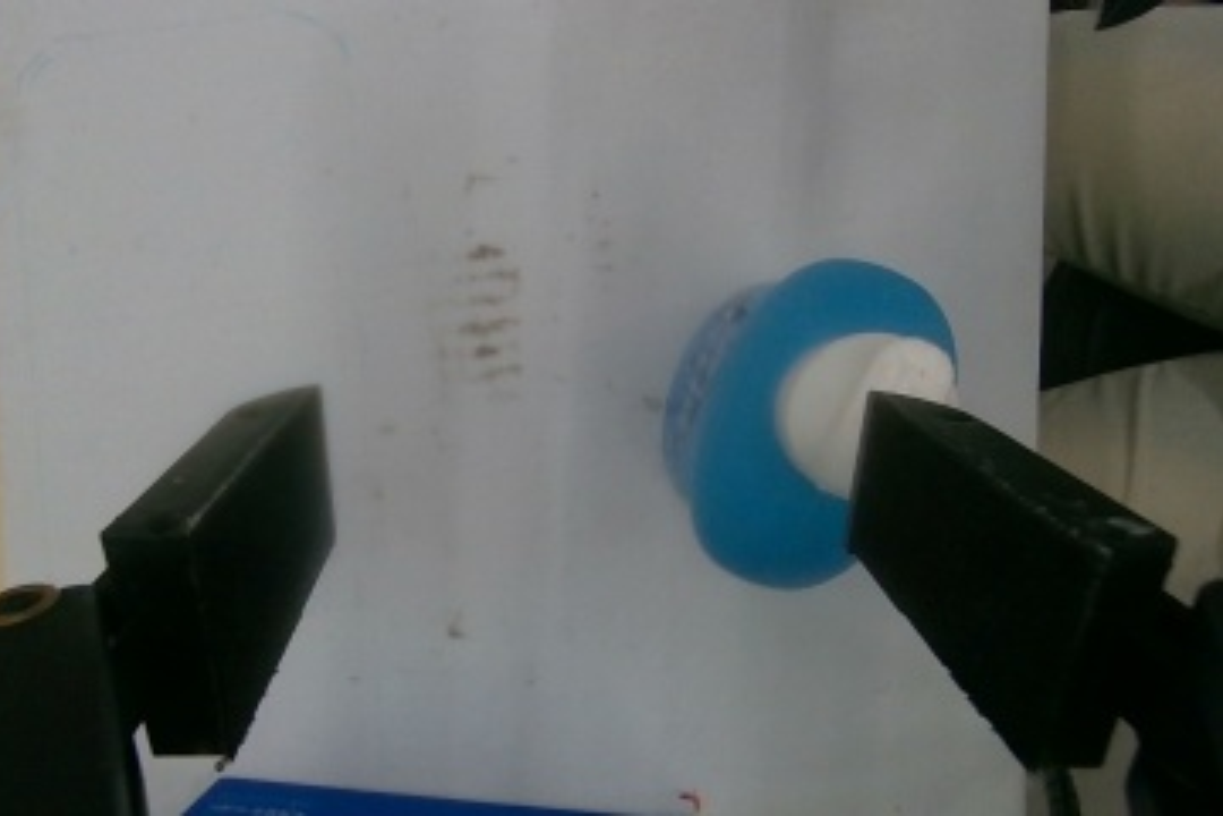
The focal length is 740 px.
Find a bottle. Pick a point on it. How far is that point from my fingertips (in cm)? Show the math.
Where the fingertips would meet: at (580, 457), depth ~ 11.4 cm
Bottle: at (796, 443), depth ~ 15.2 cm
Forward = object depth - fingertip depth = 15.2 - 11.4 = 3.8 cm
Right of the fingertips ~ 4.8 cm
Down from the fingertips ~ 0.0 cm
Distance = sqrt(forward**2 + right**2 + down**2) = sqrt(3.8**2 + 4.8**2 + 0.0**2) = 6.1 cm
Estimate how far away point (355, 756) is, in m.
0.37
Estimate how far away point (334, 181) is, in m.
0.35
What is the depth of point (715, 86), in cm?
32.1
